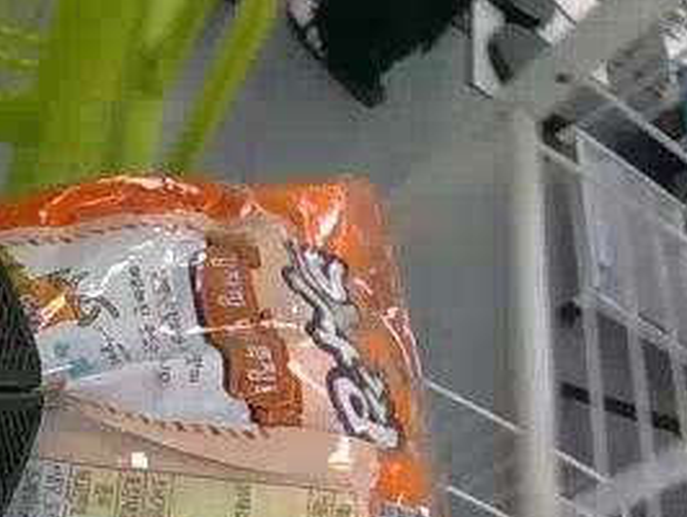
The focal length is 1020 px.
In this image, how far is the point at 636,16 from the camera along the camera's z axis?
383 millimetres

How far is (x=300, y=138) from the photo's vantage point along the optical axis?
193.7cm

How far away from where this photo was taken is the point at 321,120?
6.597 ft

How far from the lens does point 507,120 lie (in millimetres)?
418

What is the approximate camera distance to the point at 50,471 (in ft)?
0.568

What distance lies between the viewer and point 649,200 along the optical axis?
2.538 m

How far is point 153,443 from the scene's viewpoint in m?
0.181

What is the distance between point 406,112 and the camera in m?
2.215

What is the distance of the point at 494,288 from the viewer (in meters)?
2.041
